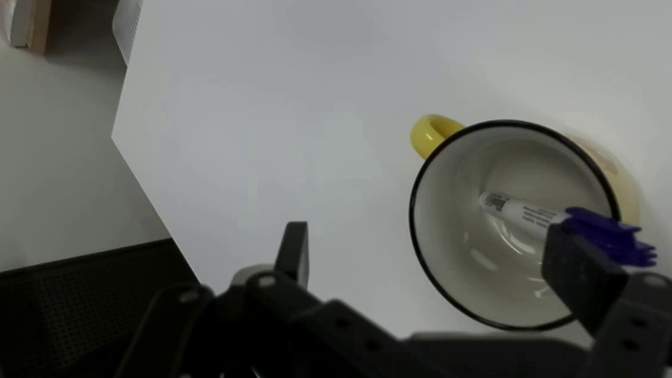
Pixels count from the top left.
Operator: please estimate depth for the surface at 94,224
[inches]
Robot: 34.9 inches
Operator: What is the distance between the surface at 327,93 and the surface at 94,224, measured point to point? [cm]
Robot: 71.0 centimeters
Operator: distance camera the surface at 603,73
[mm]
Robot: 240 millimeters
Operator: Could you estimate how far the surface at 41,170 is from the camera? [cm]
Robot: 90.8 centimeters
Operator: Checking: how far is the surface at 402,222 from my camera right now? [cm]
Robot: 34.2 centimeters
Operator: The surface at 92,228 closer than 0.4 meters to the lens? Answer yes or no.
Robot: No
